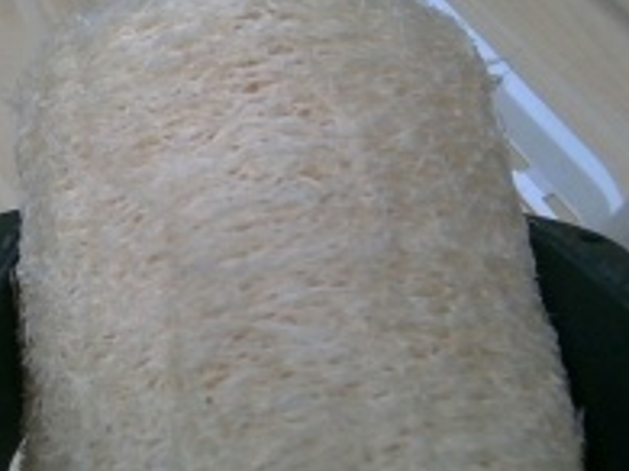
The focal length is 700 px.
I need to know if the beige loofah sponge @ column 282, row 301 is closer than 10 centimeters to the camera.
Yes
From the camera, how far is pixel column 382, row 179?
Around 7.3 centimeters
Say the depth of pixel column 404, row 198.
Around 7.4 centimeters
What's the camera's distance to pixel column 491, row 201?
Around 8.3 centimeters
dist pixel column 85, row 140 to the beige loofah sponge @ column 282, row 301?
Around 2.8 centimeters
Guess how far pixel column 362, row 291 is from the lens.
Around 6.9 centimeters
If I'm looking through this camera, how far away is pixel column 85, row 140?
Around 7.4 centimeters
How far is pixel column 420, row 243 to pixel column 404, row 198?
Around 0.5 centimeters
